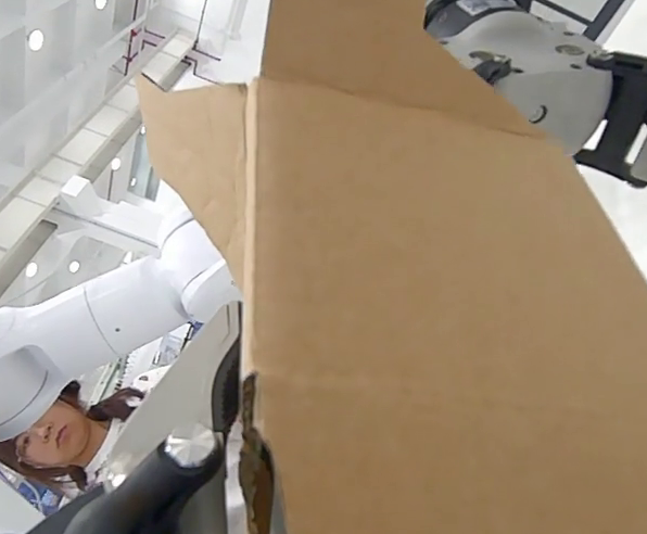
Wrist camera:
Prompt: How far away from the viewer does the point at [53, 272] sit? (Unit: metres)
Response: ~5.346 m

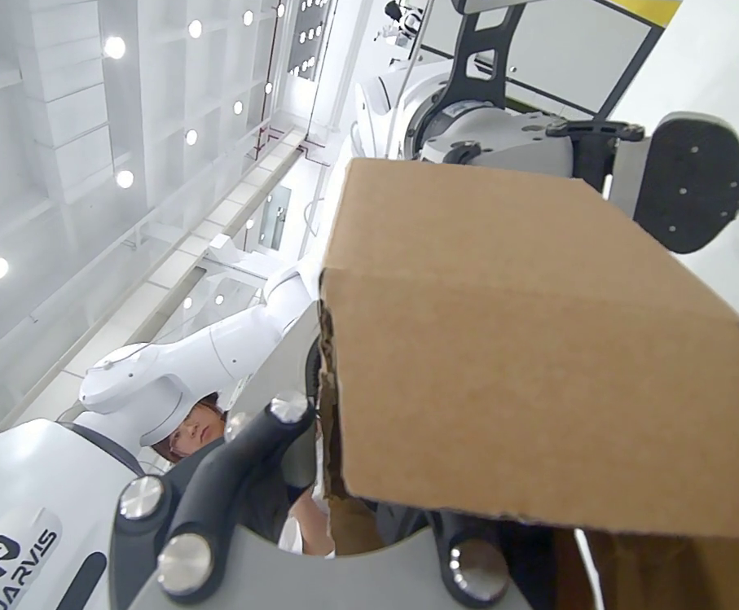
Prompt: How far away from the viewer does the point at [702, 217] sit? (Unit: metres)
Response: ~0.159 m

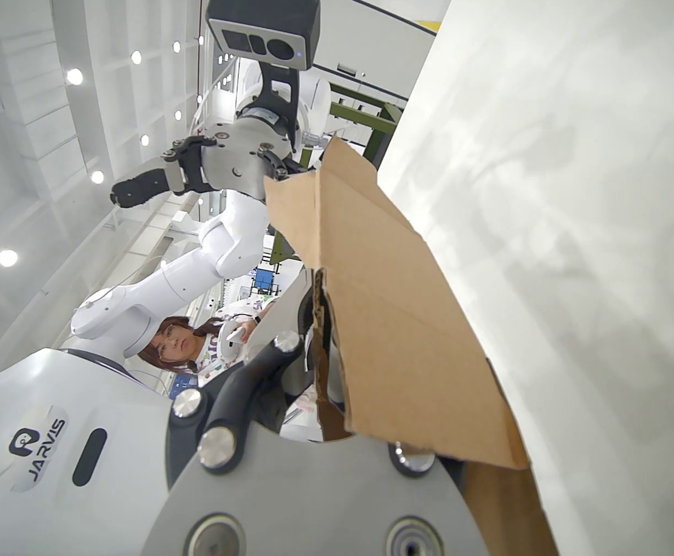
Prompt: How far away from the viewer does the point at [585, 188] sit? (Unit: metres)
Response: ~0.171 m

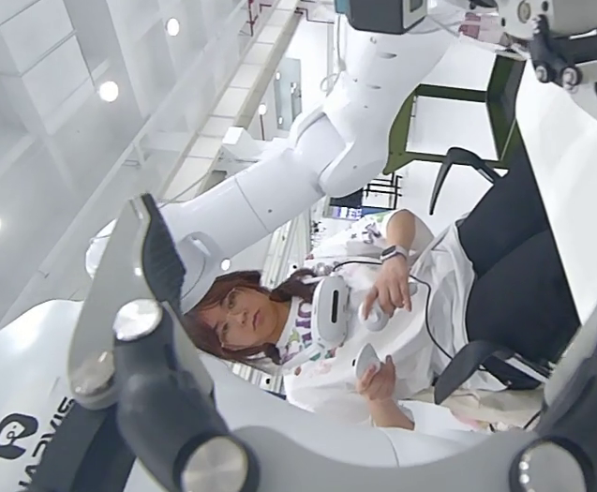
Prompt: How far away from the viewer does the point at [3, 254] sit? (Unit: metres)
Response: ~4.833 m

